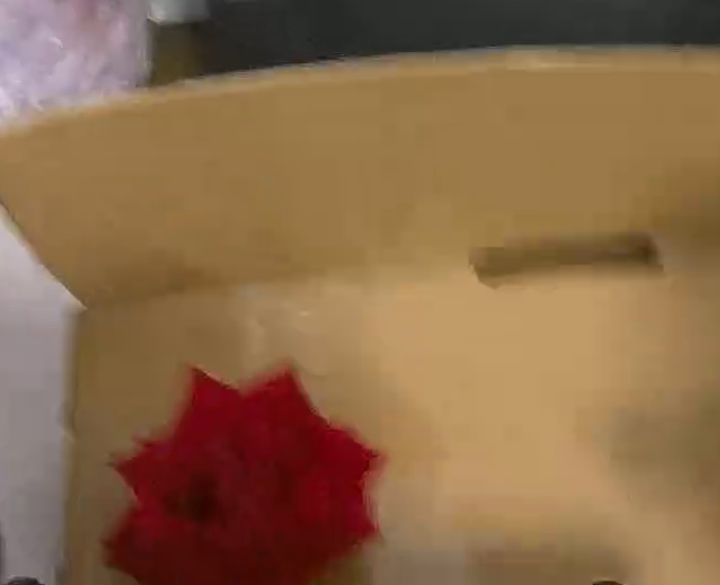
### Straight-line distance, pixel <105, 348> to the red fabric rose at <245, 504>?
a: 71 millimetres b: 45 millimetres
a: 71 millimetres

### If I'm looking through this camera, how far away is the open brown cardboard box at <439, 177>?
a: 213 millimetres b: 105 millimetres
a: 213 millimetres

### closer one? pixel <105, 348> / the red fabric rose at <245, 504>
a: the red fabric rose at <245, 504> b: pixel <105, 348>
a: the red fabric rose at <245, 504>

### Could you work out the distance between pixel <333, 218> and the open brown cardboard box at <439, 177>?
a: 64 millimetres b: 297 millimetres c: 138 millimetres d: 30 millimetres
d: 30 millimetres

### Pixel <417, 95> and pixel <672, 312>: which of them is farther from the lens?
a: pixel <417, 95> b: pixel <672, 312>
b: pixel <672, 312>

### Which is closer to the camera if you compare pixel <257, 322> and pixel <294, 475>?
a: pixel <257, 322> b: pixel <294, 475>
b: pixel <294, 475>

